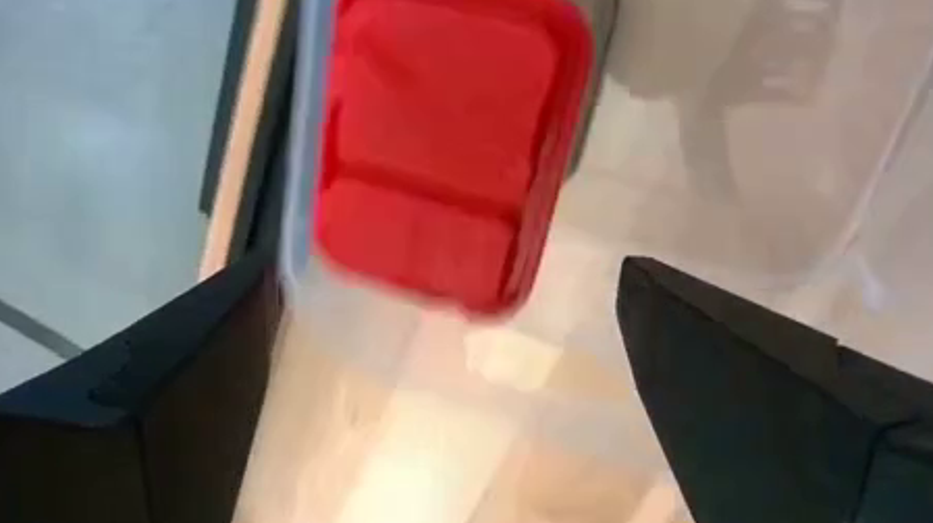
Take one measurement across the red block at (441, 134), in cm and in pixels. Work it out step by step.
Actual size ≈ 4.3 cm
Endpoints: (327, 109), (566, 163)
Size in pixels = √((566 − 327)² + (163 − 109)²) = 245 px
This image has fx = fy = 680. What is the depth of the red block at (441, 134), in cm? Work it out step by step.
Distance = focal length × actual size / size in pixels = 680 × 4.3 / 245 = 11.9 cm
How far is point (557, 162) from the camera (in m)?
0.12
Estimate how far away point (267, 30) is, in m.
0.21
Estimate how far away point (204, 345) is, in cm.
7.4
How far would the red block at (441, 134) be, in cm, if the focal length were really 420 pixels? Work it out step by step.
Distance = focal length × actual size / size in pixels = 420 × 4.3 / 245 = 7.4 cm
